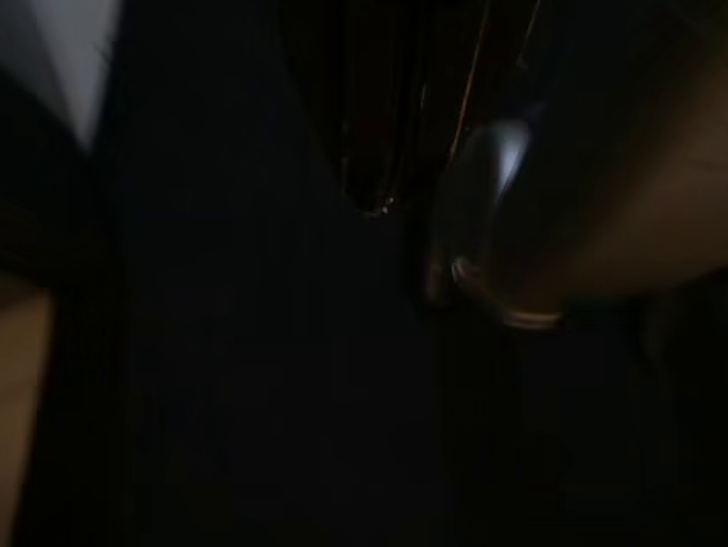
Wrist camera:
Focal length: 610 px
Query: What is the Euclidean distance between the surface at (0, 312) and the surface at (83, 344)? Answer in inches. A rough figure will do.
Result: I get 6 inches.
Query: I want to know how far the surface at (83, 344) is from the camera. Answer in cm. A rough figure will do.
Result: It's about 72 centimeters away.
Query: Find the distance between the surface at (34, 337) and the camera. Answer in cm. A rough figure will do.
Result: It's roughly 78 centimeters from the lens.
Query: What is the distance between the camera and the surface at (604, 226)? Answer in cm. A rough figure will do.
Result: About 20 centimeters from the camera.
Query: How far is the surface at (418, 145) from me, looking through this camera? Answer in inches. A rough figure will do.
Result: The camera is 3 inches from the surface at (418, 145).
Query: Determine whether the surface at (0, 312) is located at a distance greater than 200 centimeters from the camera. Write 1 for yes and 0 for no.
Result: 0
